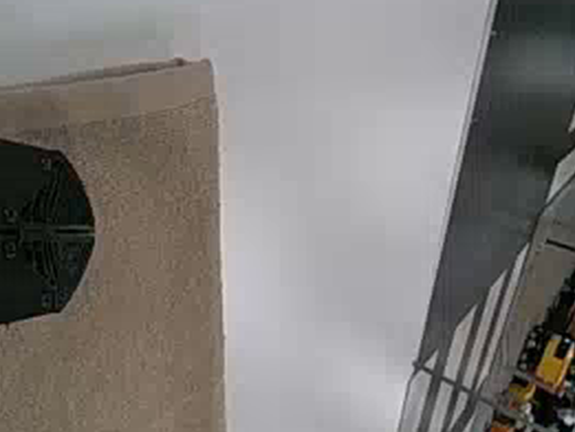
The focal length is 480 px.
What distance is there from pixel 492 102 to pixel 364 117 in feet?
10.806

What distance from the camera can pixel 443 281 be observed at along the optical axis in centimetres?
379.5

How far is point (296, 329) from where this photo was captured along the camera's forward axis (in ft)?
1.431

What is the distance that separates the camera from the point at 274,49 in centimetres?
29.8

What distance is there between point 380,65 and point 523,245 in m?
6.234

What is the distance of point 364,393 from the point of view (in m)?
0.621

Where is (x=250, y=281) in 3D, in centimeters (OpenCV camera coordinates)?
(-2.9, 4.9, 35.7)

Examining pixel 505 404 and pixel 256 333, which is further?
pixel 505 404

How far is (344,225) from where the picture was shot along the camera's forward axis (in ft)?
1.442

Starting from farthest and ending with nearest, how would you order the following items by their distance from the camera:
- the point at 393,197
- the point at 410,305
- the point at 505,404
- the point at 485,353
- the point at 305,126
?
the point at 505,404 → the point at 485,353 → the point at 410,305 → the point at 393,197 → the point at 305,126

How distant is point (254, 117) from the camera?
0.304 meters

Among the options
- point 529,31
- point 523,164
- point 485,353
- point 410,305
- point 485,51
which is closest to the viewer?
point 410,305

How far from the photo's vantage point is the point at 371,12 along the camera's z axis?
363 millimetres

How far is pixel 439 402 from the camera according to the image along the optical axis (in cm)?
504.7

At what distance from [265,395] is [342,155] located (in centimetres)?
22.8

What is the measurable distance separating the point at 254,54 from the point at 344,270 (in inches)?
9.69

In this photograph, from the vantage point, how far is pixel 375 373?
2.043ft

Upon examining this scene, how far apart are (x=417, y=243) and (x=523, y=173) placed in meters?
4.689

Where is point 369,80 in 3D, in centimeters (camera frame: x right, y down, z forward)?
(6.4, -10.8, 38.9)

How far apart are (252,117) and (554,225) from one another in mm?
7688

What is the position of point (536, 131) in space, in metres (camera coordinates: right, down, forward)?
(2.313, -0.789, 4.636)

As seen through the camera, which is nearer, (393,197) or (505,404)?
(393,197)

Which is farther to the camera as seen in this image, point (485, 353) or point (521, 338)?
point (521, 338)
